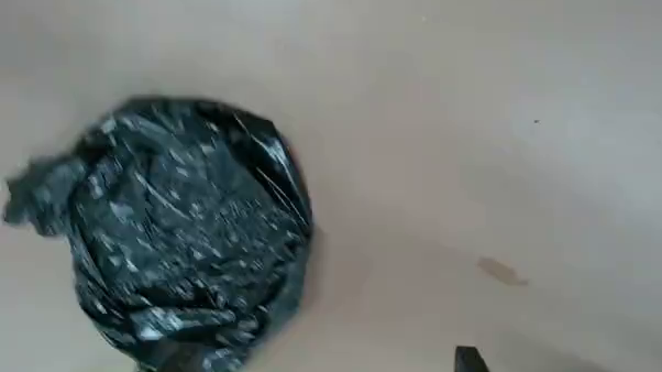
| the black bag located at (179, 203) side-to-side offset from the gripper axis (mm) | 220 left |
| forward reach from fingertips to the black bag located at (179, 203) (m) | 0.387 |
